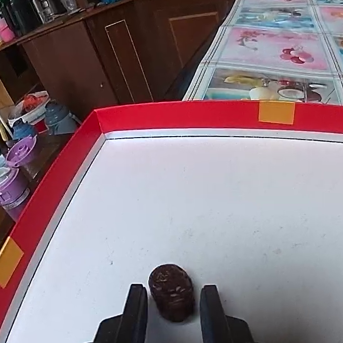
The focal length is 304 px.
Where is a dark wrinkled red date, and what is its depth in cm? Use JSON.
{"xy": [170, 292], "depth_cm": 12.1}
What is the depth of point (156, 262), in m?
0.152
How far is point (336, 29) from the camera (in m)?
0.344
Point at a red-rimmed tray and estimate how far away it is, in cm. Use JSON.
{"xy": [275, 124], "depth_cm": 19.6}
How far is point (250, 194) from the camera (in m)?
0.170
